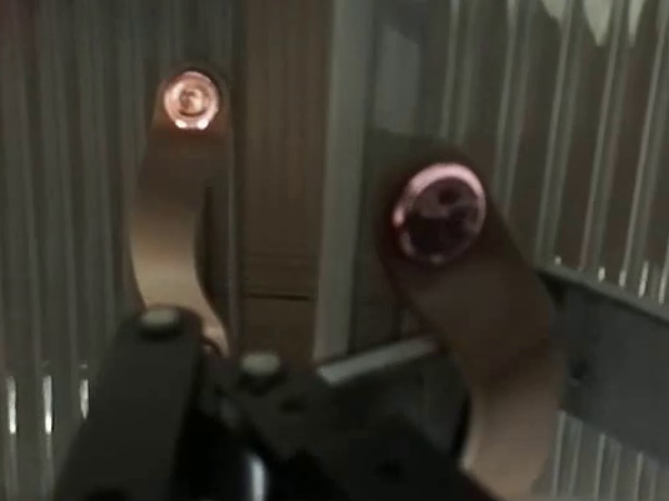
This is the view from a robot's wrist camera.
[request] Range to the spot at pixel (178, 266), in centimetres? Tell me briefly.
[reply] It's about 24.4 centimeters away.
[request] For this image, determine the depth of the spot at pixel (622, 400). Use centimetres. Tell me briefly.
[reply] Roughly 13.2 centimeters from the viewpoint.
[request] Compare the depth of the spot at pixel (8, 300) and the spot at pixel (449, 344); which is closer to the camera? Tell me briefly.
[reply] It's the spot at pixel (449, 344).
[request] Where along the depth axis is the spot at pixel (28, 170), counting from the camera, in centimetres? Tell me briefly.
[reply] It's roughly 26.6 centimeters from the lens.
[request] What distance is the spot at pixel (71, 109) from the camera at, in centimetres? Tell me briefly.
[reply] Its depth is about 25.8 centimeters.
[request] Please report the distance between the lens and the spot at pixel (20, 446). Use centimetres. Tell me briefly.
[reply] Roughly 28.8 centimeters.
